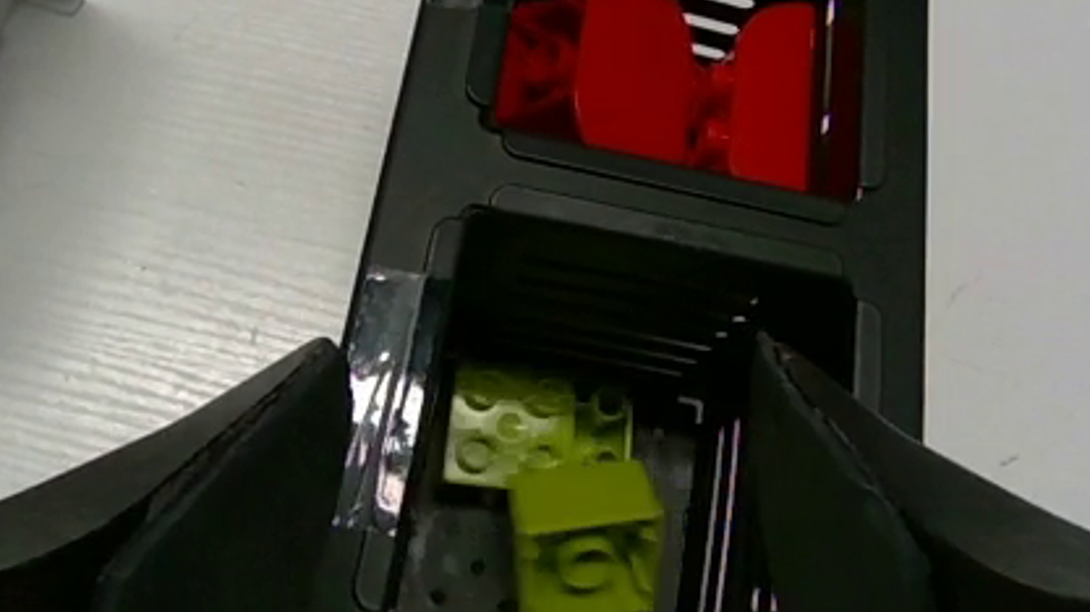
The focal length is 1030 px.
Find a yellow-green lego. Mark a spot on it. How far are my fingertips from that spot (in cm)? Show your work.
Where the fingertips would meet: at (548, 367), depth ≈ 14.9 cm
Yellow-green lego: at (586, 519), depth ≈ 24.4 cm
Forward = object depth - fingertip depth = 24.4 - 14.9 = 9.5 cm
Right of the fingertips ≈ 0.5 cm
Down from the fingertips ≈ 4.7 cm
Distance = √(forward² + right² + down²) = √(9.5² + 0.5² + 4.7²) = 10.6 cm
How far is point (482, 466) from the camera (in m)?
0.257
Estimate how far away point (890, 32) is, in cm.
21.8
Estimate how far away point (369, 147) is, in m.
0.327
